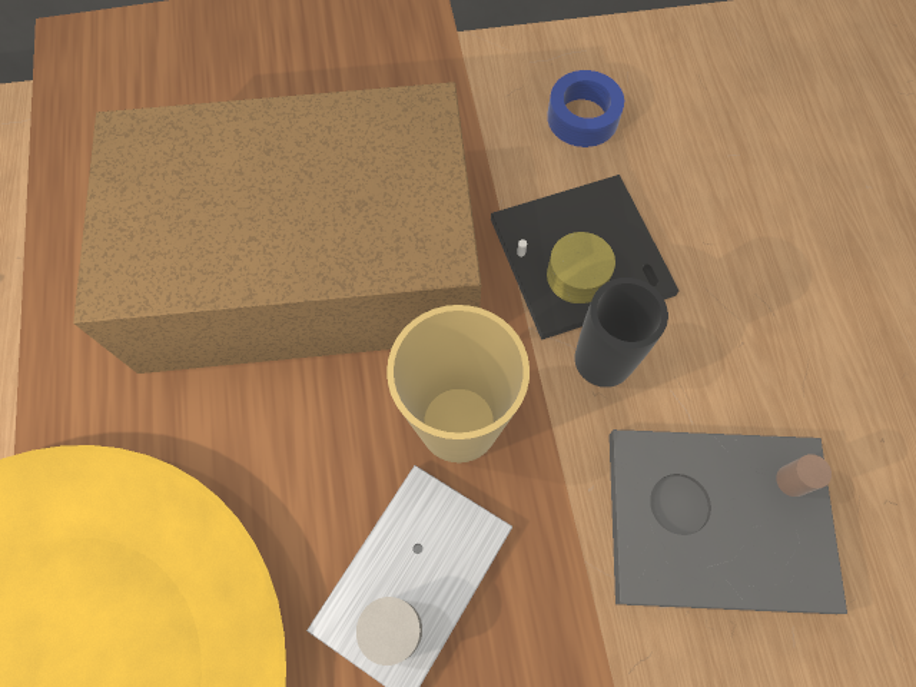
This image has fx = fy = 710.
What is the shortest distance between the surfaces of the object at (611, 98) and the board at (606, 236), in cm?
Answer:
Roughly 3.1 centimeters.
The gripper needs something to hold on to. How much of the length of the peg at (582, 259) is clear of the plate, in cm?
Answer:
Roughly 2.0 centimeters.
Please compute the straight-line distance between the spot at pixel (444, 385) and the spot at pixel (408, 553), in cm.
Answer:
Roughly 9.5 centimeters.
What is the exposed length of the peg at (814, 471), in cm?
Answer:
Roughly 2.5 centimeters.
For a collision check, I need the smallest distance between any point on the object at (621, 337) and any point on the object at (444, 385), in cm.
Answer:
Roughly 4.6 centimeters.
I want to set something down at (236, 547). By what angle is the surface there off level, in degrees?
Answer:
Roughly 27°.
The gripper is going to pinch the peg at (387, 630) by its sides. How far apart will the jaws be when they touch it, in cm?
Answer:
Roughly 3.1 centimeters.
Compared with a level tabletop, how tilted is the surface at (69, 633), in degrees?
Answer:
Roughly 0°.
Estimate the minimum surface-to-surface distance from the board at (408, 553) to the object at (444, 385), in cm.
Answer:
Roughly 1.1 centimeters.
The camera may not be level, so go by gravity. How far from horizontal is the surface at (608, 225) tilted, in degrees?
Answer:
Roughly 0°.
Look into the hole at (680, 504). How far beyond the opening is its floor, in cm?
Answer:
Roughly 0.5 centimeters.
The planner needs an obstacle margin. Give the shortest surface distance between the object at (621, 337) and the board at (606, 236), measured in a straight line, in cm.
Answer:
Roughly 0.6 centimeters.
